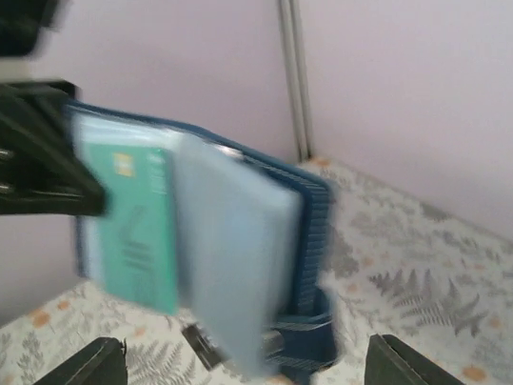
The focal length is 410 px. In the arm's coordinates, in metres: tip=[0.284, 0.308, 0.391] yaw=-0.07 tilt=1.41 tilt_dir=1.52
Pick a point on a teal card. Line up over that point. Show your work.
Teal card: at (131, 233)
Where the gripper would land: below the picture
Error right in the picture: about -0.065 m
Error up in the picture: about 0.101 m
Picture right, in the arm's axes = (cos(yaw), sin(yaw)) = (cos(-0.07), sin(-0.07)) = (0.998, -0.070)
Picture up, in the arm's axes = (-sin(yaw), cos(yaw)) = (0.070, 0.998)
Move = error right * picture right + error up * picture up = -0.065 * (0.998, -0.070) + 0.101 * (0.070, 0.998) = (-0.058, 0.105) m
Target = tip + move = (0.284, 0.308) + (-0.058, 0.105) = (0.226, 0.413) m
Length of the move = sqrt((-0.058)^2 + 0.105^2) = 0.120 m
Lined up before the move (within 0.02 m)? 0.120 >= 0.02, so no
